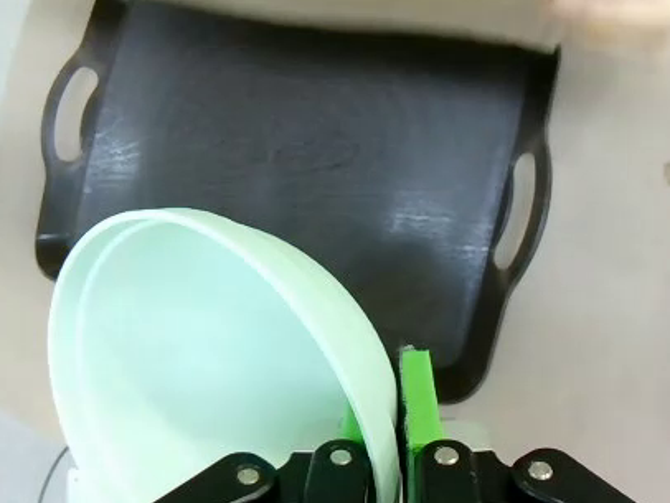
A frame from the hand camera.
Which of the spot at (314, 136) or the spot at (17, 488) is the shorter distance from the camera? The spot at (314, 136) sits closer.
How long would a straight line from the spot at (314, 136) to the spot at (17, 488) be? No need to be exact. About 1735 mm.
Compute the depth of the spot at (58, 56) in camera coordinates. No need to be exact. Close to 512 mm.
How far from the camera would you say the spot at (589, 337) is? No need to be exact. The depth is 404 mm.
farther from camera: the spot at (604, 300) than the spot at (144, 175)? No
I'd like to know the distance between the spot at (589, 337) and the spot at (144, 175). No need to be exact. Around 375 mm.
